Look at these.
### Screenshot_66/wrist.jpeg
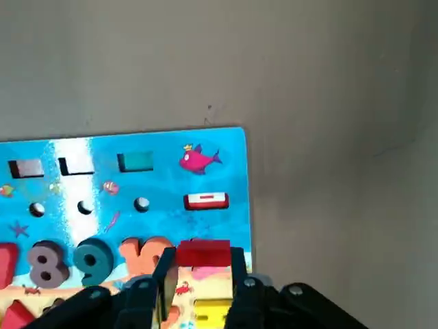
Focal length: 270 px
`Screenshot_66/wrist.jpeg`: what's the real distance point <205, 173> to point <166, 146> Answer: 3.3 centimetres.
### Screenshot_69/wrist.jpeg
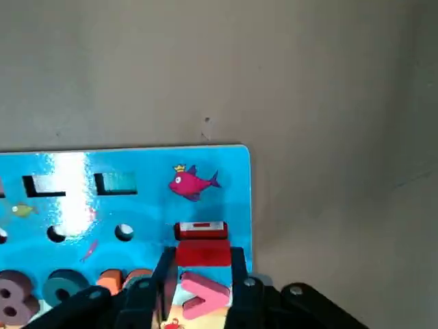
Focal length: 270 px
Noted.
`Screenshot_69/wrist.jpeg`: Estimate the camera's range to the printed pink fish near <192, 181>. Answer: 15.7 centimetres.
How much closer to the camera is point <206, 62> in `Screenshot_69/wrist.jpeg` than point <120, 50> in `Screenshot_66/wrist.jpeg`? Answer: 3.5 centimetres.
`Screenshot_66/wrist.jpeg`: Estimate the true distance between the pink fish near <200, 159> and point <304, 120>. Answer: 7.8 centimetres.
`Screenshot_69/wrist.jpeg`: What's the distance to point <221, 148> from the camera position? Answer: 15.1 centimetres.
